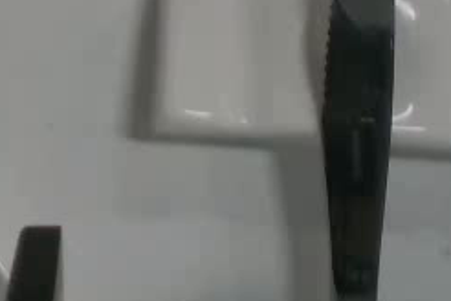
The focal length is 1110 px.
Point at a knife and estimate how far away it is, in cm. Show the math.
Location: (360, 46)
Endpoints: (323, 122), (389, 125)
Span in pixels = sqrt((389 - 323)^2 + (125 - 122)^2) = 66 px
Actual span: about 1.6 cm
Depth = focal length * actual span / span in pixels = 1110 * 1.6 / 66 = 26.9 cm
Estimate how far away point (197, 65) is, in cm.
28.1
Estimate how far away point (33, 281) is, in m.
0.15
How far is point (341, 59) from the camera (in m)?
0.28
